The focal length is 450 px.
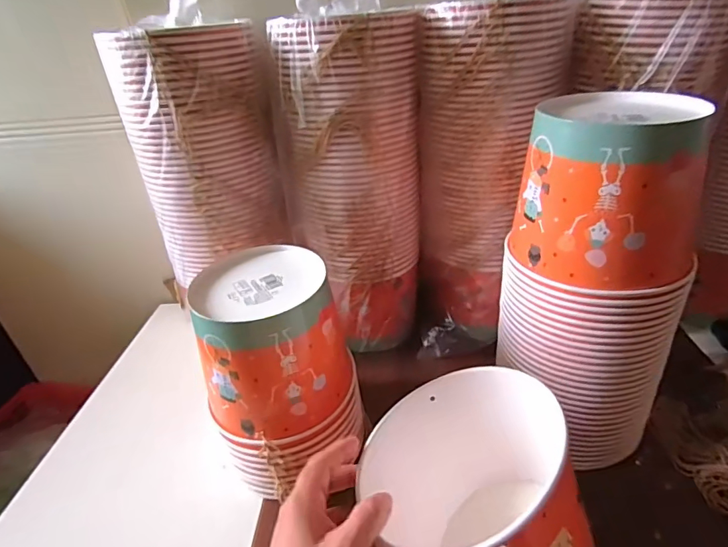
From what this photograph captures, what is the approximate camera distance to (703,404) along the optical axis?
52.4 centimetres

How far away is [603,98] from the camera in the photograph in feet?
1.317

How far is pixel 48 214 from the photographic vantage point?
104.9 cm

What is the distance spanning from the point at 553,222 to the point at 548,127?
0.078m

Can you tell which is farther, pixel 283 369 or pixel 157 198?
pixel 157 198

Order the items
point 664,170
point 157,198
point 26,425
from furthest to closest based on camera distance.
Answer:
point 26,425
point 157,198
point 664,170

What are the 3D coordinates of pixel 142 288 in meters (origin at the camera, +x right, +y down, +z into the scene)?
(-0.598, 0.039, 1.233)

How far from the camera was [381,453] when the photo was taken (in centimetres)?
42.1

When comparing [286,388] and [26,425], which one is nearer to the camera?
[286,388]

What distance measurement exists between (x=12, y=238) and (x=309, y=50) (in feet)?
2.955

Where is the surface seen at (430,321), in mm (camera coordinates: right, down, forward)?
(100, 71, 668)

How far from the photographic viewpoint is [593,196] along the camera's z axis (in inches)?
13.47

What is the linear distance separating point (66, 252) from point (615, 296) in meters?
1.167

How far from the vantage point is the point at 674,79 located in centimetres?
44.3

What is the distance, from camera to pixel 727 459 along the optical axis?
0.444 m

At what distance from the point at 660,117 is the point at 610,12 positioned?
16.6cm

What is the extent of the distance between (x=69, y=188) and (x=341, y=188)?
0.873 meters

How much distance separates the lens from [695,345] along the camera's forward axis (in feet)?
2.047

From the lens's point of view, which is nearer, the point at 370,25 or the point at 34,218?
the point at 370,25

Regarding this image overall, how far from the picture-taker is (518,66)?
0.456 m

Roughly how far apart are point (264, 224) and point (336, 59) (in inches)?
8.76

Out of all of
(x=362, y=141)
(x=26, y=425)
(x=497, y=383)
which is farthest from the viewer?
(x=26, y=425)

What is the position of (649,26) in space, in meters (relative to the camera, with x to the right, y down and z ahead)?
(0.282, -0.244, 0.426)
